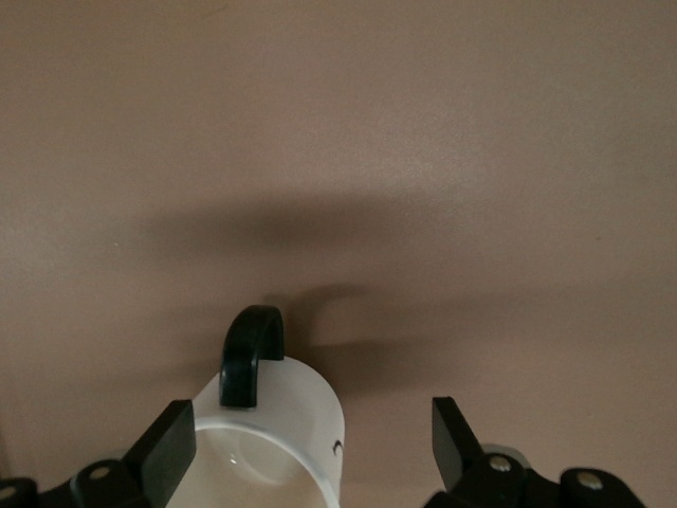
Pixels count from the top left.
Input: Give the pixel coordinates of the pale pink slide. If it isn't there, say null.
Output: null
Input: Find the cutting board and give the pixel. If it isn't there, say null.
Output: null
